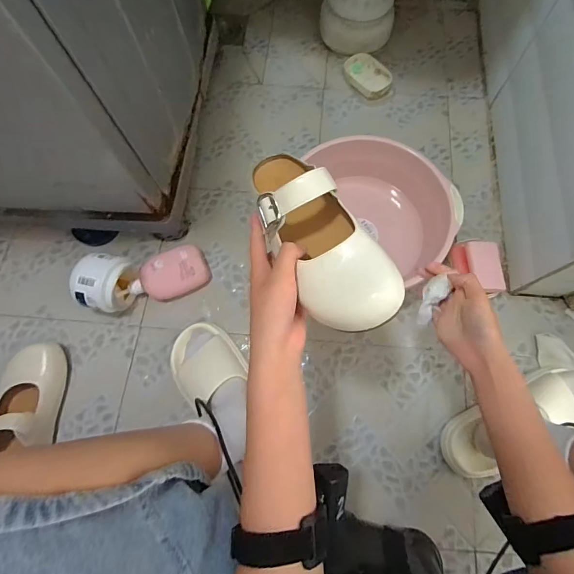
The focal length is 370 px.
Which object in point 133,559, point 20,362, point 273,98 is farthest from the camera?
point 273,98

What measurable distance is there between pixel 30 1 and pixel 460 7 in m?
1.072

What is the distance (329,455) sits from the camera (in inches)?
26.56

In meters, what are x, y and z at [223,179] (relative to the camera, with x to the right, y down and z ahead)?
(-0.140, -0.247, 0.846)

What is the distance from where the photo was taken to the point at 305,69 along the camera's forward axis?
35.70 inches

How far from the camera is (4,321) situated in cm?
77.7

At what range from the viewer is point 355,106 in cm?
85.7

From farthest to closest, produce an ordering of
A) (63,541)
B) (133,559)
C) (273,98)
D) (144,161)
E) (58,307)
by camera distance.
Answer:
1. (273,98)
2. (58,307)
3. (144,161)
4. (133,559)
5. (63,541)

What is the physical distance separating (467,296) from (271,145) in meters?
0.599

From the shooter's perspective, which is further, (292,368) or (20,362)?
(20,362)

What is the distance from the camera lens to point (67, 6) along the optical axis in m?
0.377

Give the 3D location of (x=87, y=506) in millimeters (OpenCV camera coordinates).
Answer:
(-133, 146, 288)

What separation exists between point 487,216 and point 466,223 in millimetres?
46

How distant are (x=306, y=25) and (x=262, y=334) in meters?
0.975

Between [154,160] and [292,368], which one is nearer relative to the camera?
[292,368]

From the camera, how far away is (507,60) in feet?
2.454

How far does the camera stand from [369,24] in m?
0.833

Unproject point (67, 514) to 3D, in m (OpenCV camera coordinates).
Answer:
(-0.139, 0.144, 0.276)

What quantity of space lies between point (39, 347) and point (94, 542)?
52.6 centimetres

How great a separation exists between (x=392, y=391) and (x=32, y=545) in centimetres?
55.6

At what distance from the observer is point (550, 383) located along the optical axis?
0.635 meters

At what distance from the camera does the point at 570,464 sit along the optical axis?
0.453 meters

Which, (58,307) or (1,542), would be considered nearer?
(1,542)
